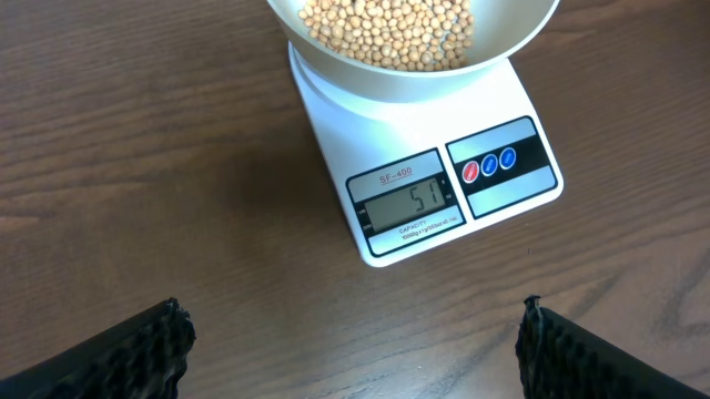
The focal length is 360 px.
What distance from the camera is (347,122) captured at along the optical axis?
0.803ft

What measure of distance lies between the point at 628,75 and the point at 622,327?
0.650 ft

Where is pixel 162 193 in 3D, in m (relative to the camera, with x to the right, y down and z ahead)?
(-0.136, -0.005, 0.250)

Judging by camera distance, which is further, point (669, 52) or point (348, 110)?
point (669, 52)

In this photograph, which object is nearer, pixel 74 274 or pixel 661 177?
pixel 74 274

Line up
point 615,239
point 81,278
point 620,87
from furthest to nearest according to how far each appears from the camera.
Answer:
point 620,87 > point 615,239 > point 81,278

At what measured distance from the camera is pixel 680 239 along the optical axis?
261 millimetres

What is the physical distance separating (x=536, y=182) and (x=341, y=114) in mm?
143

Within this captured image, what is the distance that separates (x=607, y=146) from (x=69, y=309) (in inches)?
15.63

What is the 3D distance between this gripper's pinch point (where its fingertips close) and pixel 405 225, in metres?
0.15

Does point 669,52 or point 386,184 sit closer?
point 386,184

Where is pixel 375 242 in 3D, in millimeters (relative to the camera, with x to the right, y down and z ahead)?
(11, 27, 233)

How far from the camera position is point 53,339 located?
22.5cm

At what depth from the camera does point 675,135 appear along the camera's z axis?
0.28 meters

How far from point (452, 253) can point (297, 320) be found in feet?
0.37

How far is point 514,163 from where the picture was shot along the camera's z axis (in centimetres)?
24.9

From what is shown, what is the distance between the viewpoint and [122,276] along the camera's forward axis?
23.6cm

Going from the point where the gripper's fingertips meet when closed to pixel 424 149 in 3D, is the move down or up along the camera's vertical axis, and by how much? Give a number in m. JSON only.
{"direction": "up", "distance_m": 0.068}

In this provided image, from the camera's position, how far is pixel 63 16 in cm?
27.9

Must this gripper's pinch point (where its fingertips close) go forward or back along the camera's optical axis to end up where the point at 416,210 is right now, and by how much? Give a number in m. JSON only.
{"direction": "forward", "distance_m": 0.144}

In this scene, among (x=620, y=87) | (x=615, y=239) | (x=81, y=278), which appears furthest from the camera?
(x=620, y=87)

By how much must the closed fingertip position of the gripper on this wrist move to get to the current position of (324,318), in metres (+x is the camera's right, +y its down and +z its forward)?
(-0.021, 0.044, 0.141)

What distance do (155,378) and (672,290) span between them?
1.045ft

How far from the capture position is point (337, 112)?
9.68 inches

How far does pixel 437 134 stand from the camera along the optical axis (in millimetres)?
247

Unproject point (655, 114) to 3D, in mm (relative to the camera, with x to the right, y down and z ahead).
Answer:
(236, -68, 283)
